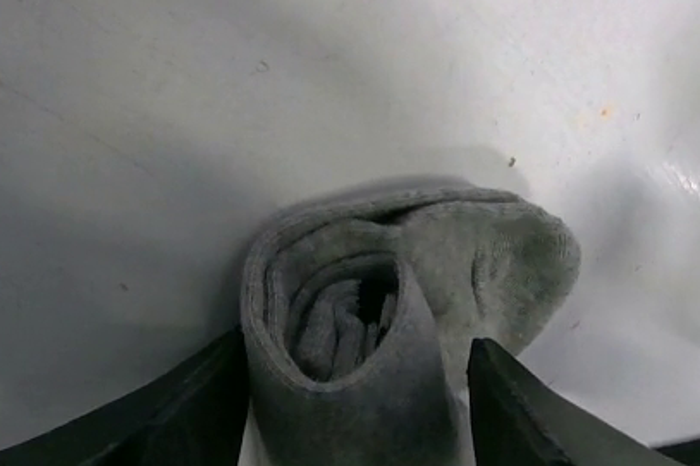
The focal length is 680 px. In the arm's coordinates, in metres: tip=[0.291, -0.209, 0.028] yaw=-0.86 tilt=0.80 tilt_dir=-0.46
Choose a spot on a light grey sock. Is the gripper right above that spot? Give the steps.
Light grey sock: at (370, 294)
Going straight down, the gripper lands at: (357, 349)
Gap right in the picture: about 0.008 m
Gap up in the picture: about 0.008 m
Picture right, in the arm's axes = (cos(yaw), sin(yaw)) = (cos(-0.86), sin(-0.86)) = (0.652, -0.758)
Picture up, in the arm's axes = (-sin(yaw), cos(yaw)) = (0.758, 0.652)
Move = gap right * picture right + gap up * picture up = 0.008 * (0.652, -0.758) + 0.008 * (0.758, 0.652) = (0.011, -0.001) m
New position = tip + move = (0.291, -0.209) + (0.011, -0.001) = (0.302, -0.210) m
Length of the move = sqrt(0.011^2 + (-0.001)^2) = 0.011 m
Lined up (within 0.02 m)? 0.011 < 0.02, so yes
